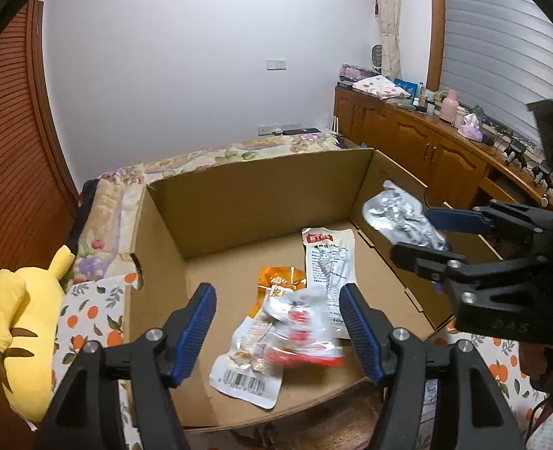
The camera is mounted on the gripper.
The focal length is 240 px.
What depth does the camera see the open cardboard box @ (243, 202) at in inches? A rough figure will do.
11 inches
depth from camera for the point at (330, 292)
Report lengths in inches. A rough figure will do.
10 inches
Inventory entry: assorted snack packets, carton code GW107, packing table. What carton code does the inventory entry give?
The carton code is GW107.
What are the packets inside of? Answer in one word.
Box
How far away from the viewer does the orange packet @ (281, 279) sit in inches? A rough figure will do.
11 inches
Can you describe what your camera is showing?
An open cardboard box with several snack-like packets inside sits on a table with a patterned cloth, with black gripper fingers in the foreground, another black robot gripper holding a shiny packet at the right, and wooden cabinets and a yellow chair in the background.
